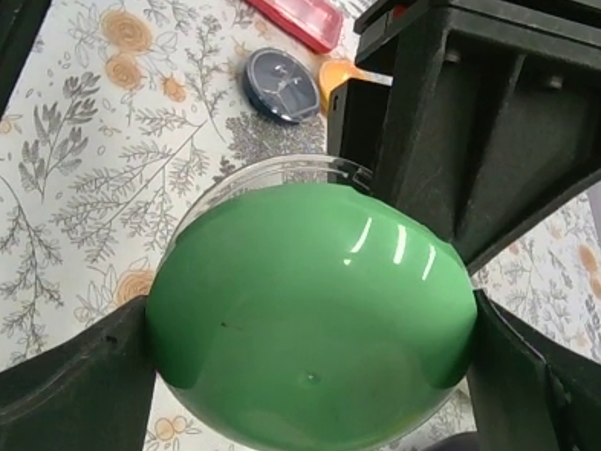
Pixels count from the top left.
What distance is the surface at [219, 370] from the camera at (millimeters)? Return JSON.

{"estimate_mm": 120}

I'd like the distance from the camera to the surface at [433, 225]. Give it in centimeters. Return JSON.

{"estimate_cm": 15.2}

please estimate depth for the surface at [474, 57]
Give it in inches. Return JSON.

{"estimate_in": 5.8}

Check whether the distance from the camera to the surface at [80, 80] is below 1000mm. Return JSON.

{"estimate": true}

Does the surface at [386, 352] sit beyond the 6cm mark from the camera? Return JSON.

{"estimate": true}

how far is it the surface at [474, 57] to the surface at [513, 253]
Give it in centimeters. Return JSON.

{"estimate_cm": 54.5}

